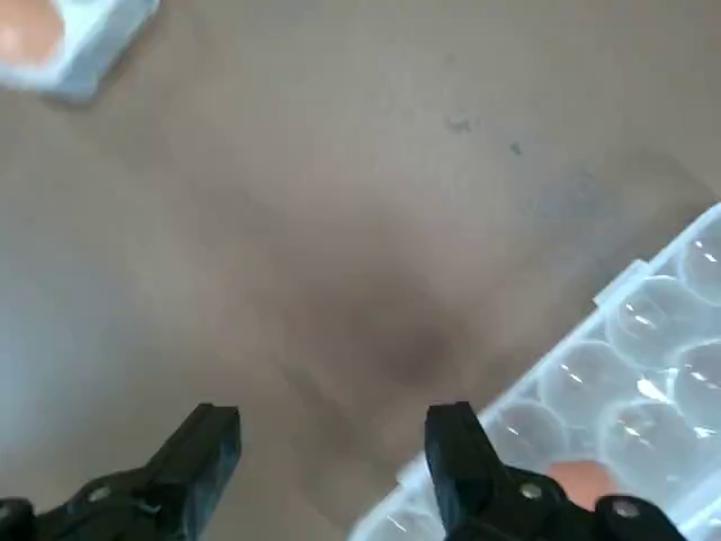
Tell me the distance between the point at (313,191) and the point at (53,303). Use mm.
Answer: about 192 mm
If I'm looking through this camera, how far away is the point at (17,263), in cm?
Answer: about 28.6 cm
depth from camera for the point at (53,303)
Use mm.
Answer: about 288 mm
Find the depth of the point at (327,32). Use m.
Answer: about 0.245 m
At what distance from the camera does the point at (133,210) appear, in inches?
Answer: about 10.7 in
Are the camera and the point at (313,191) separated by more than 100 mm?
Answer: yes
